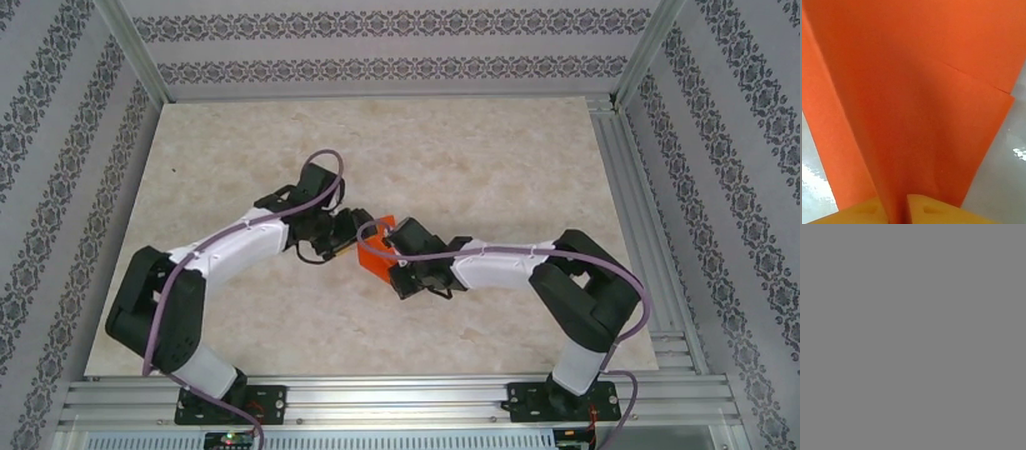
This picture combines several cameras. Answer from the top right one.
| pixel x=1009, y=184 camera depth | 91mm. |
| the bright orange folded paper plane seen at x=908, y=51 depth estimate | 93mm. |
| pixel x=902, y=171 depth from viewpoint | 95mm. |
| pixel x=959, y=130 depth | 91mm. |
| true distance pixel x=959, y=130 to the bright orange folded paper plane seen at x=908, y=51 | 30mm. |
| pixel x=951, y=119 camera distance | 92mm. |
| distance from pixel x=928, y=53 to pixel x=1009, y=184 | 47mm. |
